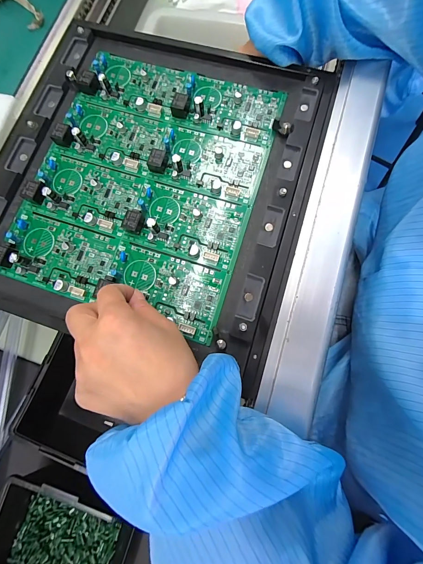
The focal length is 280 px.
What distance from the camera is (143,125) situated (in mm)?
297

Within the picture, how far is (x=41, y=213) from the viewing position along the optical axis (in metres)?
0.284

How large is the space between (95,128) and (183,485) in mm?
332

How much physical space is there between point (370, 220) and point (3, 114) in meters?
0.446

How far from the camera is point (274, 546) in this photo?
0.173 metres

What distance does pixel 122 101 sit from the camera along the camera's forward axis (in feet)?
0.989

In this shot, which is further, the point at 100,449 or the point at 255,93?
the point at 255,93

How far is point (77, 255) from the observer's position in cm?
27.7

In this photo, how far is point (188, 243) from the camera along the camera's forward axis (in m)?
0.277

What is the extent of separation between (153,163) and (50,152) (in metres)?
0.121

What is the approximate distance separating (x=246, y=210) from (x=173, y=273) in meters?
0.096

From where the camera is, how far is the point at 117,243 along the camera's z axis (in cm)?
27.8

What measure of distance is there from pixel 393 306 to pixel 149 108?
1.011 feet

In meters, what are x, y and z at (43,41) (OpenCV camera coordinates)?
(-0.201, -0.288, 0.304)

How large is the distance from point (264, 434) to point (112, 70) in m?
0.393

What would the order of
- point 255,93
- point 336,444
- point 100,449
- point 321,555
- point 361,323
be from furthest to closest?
point 336,444
point 255,93
point 361,323
point 321,555
point 100,449

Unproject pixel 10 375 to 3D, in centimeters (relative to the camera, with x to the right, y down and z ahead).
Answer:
(-25.6, 11.5, 36.3)

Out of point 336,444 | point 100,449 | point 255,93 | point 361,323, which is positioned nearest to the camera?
point 100,449

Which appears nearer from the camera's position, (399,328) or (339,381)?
(399,328)

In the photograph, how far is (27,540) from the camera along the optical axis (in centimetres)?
32.1

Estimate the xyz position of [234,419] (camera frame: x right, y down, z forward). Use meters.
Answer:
(0.013, 0.080, 0.177)

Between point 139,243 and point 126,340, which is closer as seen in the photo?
point 126,340

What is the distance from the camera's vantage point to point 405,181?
27.0 centimetres
